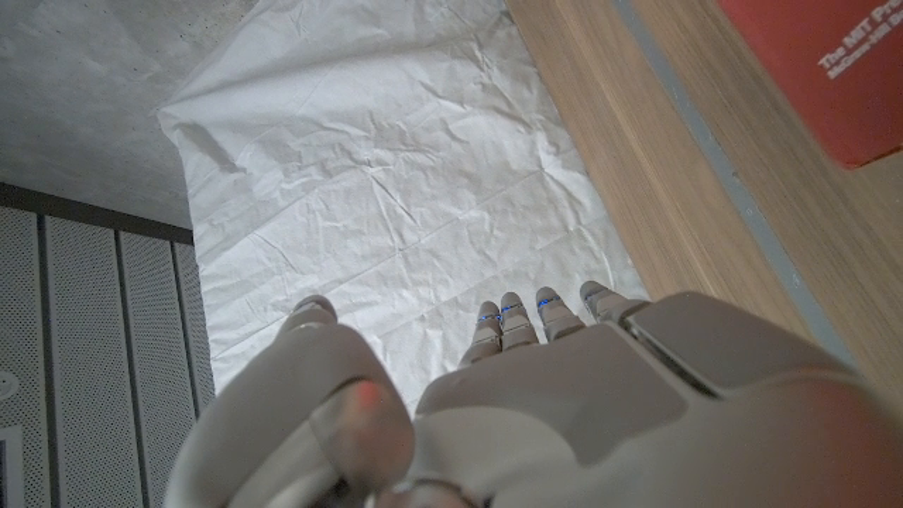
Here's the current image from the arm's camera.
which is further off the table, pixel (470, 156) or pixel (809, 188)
pixel (470, 156)
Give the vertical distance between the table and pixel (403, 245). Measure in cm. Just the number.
34.1
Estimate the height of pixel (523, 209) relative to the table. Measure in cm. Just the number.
11.7
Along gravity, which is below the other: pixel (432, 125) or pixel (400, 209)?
pixel (432, 125)
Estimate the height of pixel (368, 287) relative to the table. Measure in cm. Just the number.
43.2
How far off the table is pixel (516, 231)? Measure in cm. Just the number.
14.1
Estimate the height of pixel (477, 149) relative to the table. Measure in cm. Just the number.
15.1
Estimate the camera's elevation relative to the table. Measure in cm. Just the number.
17.2
